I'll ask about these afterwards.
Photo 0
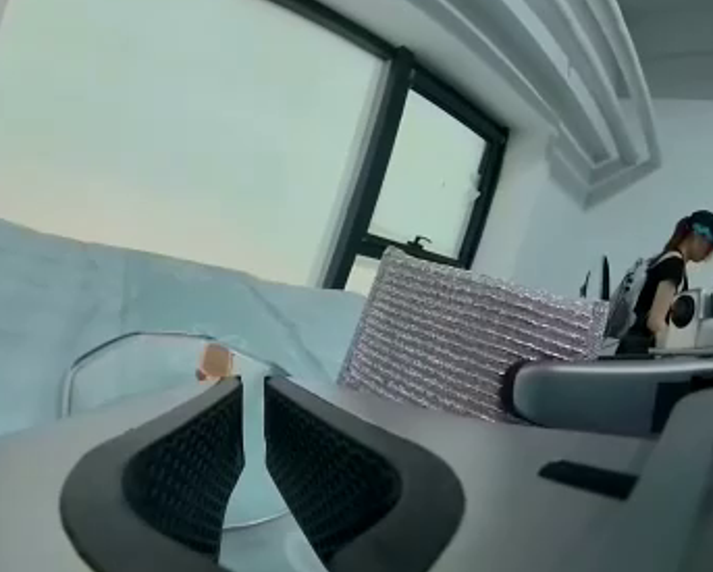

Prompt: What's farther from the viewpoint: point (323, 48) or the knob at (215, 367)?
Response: point (323, 48)

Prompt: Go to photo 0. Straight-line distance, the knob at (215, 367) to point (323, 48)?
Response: It's about 128.9 cm.

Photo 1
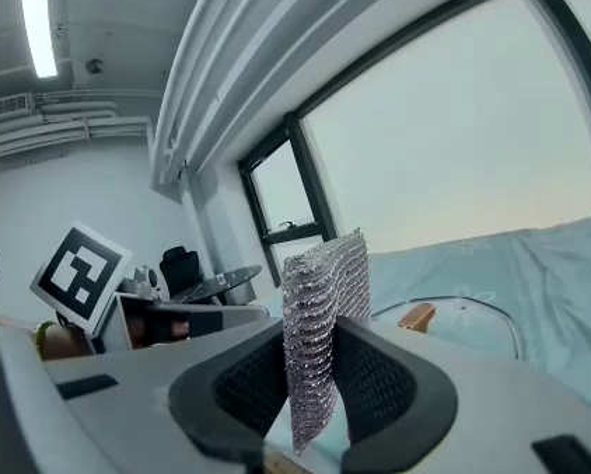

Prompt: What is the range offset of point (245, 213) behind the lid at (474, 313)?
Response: Looks like 189.4 cm.

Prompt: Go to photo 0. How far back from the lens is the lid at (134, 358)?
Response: 33.6 cm, roughly.

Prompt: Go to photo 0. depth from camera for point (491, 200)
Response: It's about 182.1 cm away.

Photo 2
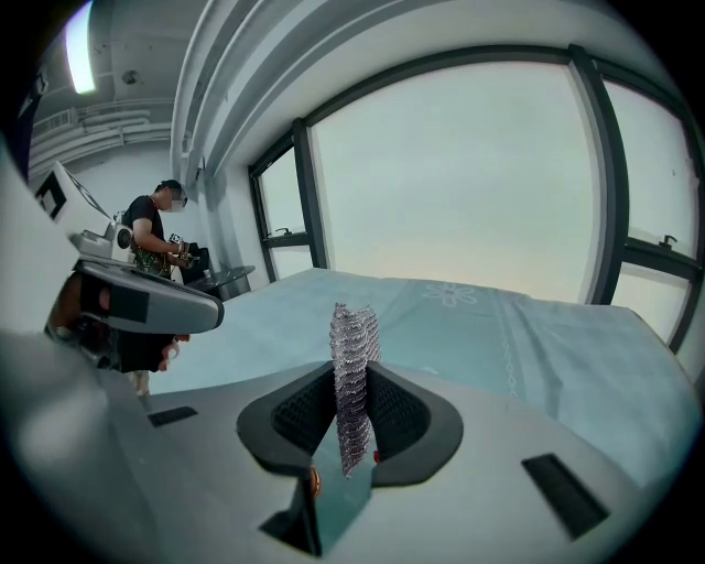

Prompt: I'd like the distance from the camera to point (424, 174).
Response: Looks like 68.2 cm.

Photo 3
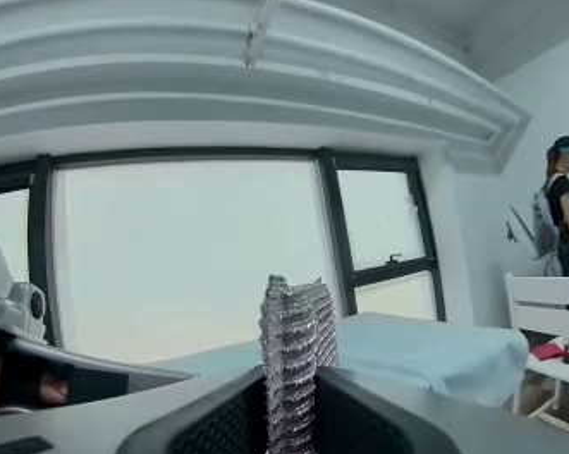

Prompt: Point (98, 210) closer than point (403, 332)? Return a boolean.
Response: false

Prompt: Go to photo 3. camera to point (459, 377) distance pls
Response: Roughly 49.1 cm from the viewpoint.

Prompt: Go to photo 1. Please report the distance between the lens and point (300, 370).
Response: Close to 9.0 cm.

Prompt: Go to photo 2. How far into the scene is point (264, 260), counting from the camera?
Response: 183.2 cm, roughly.

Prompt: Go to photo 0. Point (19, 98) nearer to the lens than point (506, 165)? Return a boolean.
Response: true

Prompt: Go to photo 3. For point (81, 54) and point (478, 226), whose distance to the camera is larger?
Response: Point (478, 226) is farther.

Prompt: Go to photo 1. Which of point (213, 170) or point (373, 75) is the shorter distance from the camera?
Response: point (373, 75)

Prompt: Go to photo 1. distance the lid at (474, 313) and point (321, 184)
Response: The distance is about 131.8 cm.

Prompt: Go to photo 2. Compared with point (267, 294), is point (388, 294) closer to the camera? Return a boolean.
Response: true

